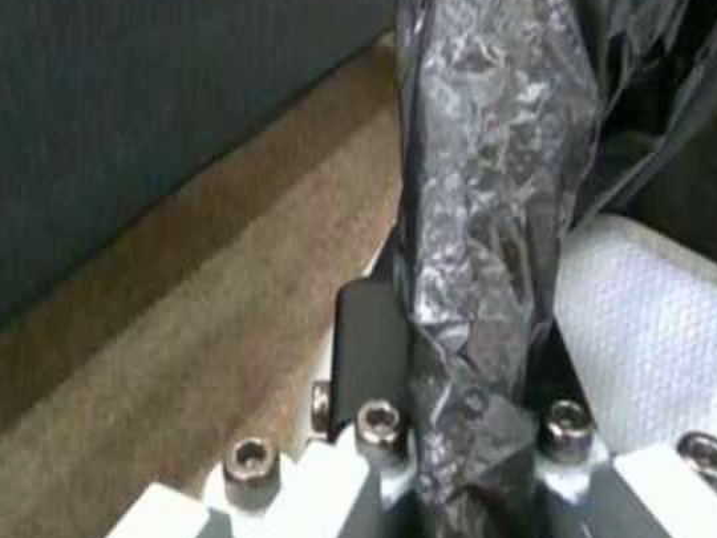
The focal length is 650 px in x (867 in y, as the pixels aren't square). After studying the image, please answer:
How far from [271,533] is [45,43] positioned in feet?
0.702

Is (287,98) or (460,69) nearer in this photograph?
(460,69)

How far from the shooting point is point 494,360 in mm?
99

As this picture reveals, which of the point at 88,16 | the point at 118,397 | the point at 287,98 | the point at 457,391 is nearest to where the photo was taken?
the point at 457,391

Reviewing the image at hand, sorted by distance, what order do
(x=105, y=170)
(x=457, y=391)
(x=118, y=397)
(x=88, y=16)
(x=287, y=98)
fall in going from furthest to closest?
(x=118, y=397) > (x=287, y=98) > (x=105, y=170) > (x=88, y=16) > (x=457, y=391)

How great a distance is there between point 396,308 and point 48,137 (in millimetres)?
193

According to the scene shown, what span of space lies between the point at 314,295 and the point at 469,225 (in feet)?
1.486

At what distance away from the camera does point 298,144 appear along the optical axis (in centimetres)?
67.1

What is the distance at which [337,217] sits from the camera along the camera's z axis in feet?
1.993

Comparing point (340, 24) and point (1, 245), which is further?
point (340, 24)

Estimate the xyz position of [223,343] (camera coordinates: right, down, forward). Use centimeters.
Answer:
(-10.7, 4.4, 51.8)

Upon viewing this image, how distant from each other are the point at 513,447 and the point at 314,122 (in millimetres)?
618

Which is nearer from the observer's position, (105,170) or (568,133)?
(568,133)

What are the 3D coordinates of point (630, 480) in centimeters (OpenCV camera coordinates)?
(3.5, 2.1, 8.3)

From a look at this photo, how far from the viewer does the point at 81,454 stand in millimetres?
457

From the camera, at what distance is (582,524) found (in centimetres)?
9.3

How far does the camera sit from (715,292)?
8.83 inches

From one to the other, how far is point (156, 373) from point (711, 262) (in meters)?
0.394

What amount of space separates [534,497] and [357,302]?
0.143ft

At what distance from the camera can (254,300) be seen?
545 mm

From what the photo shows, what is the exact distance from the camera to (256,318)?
0.533m

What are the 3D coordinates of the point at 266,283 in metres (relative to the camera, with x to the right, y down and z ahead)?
(-0.078, 0.009, 0.555)

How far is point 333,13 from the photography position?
1.215 ft
